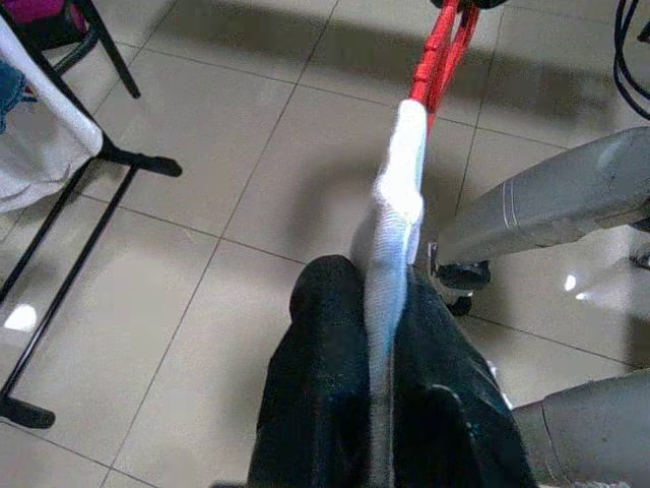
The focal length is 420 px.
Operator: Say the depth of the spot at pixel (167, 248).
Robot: 40.2 in.
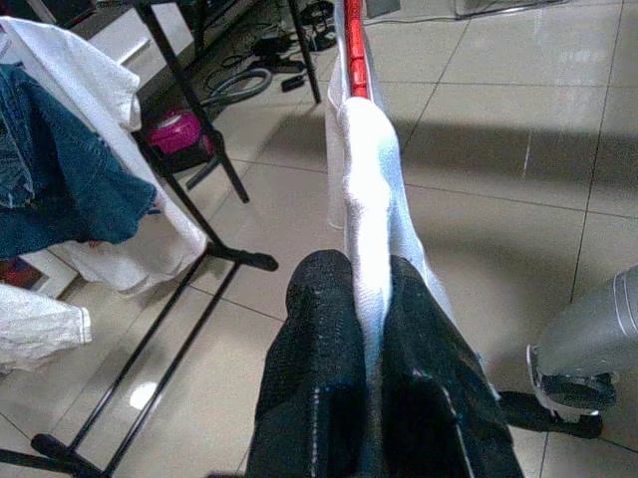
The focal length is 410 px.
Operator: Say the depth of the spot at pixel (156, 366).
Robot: 42.3 in.
